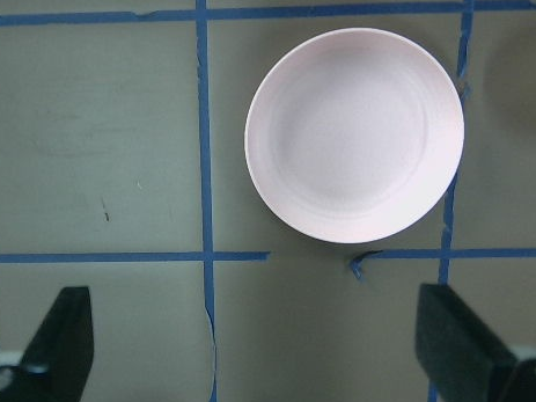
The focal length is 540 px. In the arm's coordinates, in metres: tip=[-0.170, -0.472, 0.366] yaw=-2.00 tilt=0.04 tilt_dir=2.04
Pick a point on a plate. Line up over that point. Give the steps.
Plate: at (352, 140)
Where the gripper would land: (243, 116)
Error right in the picture ≈ 0.103 m
Error up in the picture ≈ -0.023 m
Picture right, in the arm's axes = (cos(yaw), sin(yaw)) = (cos(-2.00), sin(-2.00)) = (-0.416, -0.909)
Picture up, in the arm's axes = (-sin(yaw), cos(yaw)) = (0.909, -0.416)
Move = error right × picture right + error up × picture up = 0.103 × (-0.416, -0.909) + (-0.023) × (0.909, -0.416) = (-0.064, -0.084) m
New position = tip + move = (-0.170, -0.472) + (-0.064, -0.084) = (-0.234, -0.556) m
Distance to move = √((-0.064)² + (-0.084)²) = 0.106 m
Already lined up (within 0.02 m)? 0.106 ≥ 0.02, so no
